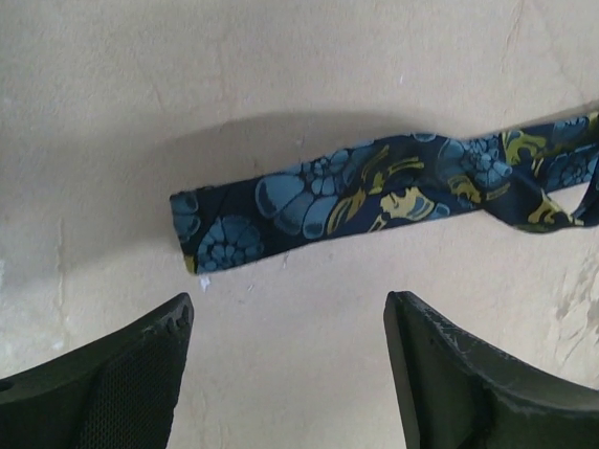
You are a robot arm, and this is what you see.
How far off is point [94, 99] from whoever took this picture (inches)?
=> 6.8 in
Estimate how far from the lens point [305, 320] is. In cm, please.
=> 23.7 cm
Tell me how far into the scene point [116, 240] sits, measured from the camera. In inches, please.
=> 7.5 in
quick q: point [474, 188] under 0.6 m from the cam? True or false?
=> True
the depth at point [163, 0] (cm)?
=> 17.5 cm
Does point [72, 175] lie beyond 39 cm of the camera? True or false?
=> False
